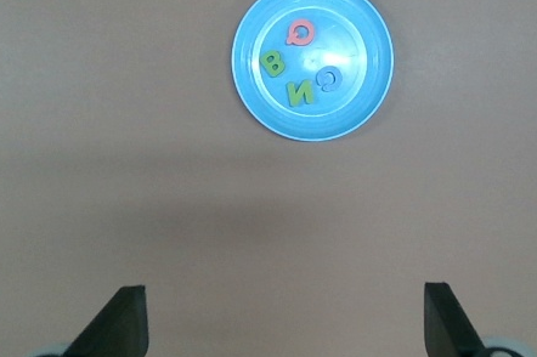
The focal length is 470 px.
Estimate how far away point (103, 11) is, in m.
0.598
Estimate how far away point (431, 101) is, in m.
0.601
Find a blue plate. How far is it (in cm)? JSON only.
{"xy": [311, 46], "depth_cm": 59.2}
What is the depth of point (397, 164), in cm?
60.5
